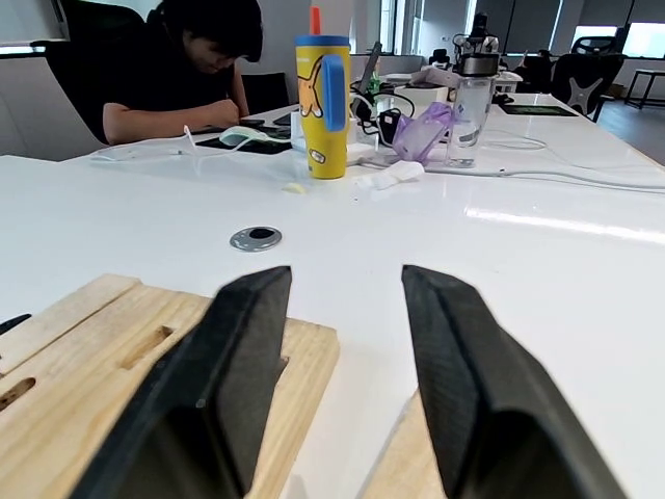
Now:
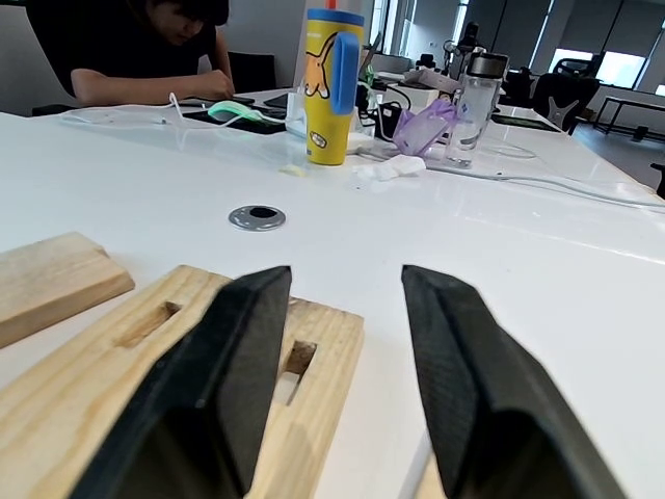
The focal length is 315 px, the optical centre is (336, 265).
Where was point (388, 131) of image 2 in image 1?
[388, 138]
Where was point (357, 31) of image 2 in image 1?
[342, 52]
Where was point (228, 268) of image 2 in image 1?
hidden
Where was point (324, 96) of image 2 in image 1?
[318, 115]
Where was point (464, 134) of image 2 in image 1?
[464, 133]
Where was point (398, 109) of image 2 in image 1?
[397, 115]
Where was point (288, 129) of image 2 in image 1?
[294, 146]
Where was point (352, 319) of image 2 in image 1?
[324, 332]
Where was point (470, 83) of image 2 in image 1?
[463, 84]
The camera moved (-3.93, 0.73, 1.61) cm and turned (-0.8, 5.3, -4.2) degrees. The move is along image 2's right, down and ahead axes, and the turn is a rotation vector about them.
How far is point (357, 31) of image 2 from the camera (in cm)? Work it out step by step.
In image 1: (342, 52)
Lens distortion: small
Without the rotation = (342, 52) rotated by (0.8, -5.3, 4.2) degrees = (329, 45)
Parallax in x = 329 - 357 = -28 px
Pixels from centre = 329 - 336 = -7 px
Depth = (focal length * move right - pixels from centre * move ahead) / parallax = (315 * (-3.93) - (-7) * 1.61) / (-28) = (-1237.95 - (-11.27)) / (-28) = -1226.68 / (-28) = 43.8 cm
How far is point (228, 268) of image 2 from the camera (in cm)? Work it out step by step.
In image 1: hidden, so can't triangulate
Estimated depth ≈ 25.8 cm
